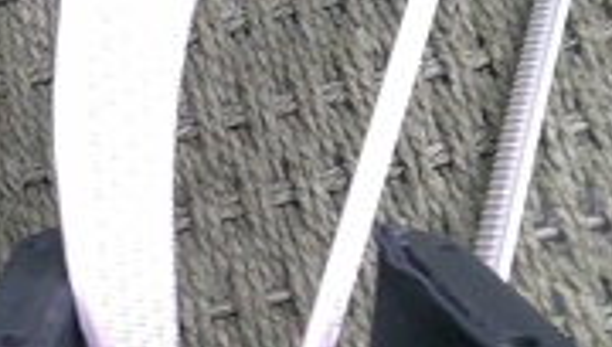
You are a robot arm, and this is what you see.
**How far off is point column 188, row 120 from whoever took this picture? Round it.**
By my estimate, point column 188, row 120 is 19 cm from the camera.

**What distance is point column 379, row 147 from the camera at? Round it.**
Looking through the camera, point column 379, row 147 is about 19 cm away.

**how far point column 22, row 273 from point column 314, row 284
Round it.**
The real-world distance between point column 22, row 273 and point column 314, row 284 is approximately 10 cm.

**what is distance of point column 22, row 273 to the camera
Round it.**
The picture puts point column 22, row 273 at a depth of 8 cm.

